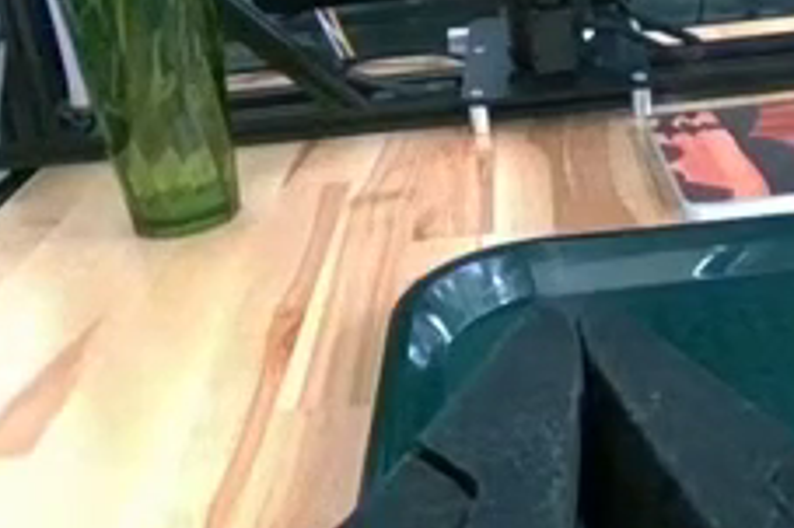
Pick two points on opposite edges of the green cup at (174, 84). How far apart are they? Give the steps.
True size ≈ 6.8 cm
Opposite edges: (93, 96), (221, 78)
Size in pixels = √((221 − 93)² + (96 − 78)²) = 129 px
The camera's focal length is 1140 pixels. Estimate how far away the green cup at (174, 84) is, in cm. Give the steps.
Depth = focal length × true size ÷ size in pixels = 1140 × 6.8 ÷ 129 = 60.1 cm
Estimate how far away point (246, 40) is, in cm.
74.8
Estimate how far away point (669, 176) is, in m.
0.617
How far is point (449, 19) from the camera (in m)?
1.074
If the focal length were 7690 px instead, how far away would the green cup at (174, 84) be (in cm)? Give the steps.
Depth = focal length × true size ÷ size in pixels = 7690 × 6.8 ÷ 129 = 405.4 cm
